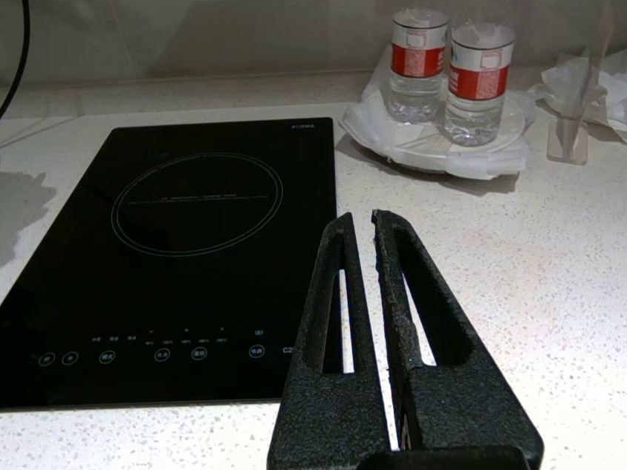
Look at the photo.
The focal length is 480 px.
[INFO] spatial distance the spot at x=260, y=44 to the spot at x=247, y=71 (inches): 1.8
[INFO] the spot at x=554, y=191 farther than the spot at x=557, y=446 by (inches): 8.0
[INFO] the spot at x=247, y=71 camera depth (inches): 27.3
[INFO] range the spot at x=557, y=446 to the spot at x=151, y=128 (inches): 23.7
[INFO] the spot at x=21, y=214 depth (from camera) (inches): 21.5
